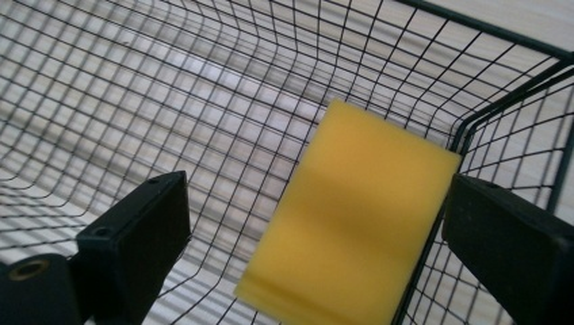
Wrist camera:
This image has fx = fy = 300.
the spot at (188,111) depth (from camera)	0.193 meters.
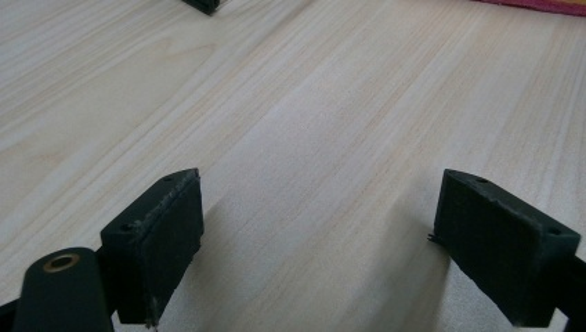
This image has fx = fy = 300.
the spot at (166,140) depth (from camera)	0.125 meters.
